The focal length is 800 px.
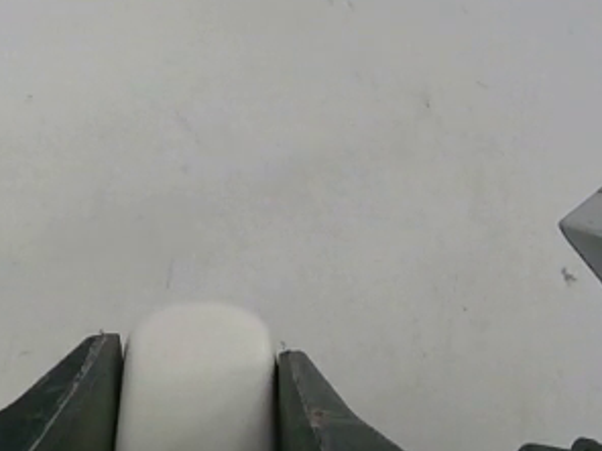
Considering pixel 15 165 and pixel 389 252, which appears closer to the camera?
pixel 15 165

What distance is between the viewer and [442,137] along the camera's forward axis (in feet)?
1.682

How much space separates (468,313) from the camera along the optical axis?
1.529 feet

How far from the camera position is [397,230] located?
466mm

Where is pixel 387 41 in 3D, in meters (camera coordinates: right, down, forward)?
(0.054, -0.117, 0.524)

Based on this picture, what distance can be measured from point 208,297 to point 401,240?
12.8cm

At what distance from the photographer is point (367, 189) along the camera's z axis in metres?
0.468

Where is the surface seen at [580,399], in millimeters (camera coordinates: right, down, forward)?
(164, 103, 481)

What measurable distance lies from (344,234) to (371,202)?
3.0 cm

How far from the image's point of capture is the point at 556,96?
582 mm

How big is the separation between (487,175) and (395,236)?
91 mm

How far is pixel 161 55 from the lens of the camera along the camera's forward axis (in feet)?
1.434

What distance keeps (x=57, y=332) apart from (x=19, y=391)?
0.032 meters

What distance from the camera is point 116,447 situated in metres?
0.125

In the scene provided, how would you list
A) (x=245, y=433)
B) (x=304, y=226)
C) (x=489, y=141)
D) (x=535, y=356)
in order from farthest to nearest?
(x=489, y=141) → (x=535, y=356) → (x=304, y=226) → (x=245, y=433)

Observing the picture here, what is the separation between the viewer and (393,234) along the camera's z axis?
46.3 centimetres

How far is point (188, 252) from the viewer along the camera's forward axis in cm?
39.7

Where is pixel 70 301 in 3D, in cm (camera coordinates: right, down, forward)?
(-10.6, 3.5, 35.9)

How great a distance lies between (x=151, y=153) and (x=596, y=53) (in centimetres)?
37.6

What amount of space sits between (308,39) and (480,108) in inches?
5.03

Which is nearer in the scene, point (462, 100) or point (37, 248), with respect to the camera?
point (37, 248)

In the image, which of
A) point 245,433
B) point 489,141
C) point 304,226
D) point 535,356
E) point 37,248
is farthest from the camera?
point 489,141

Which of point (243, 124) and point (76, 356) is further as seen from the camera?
point (243, 124)
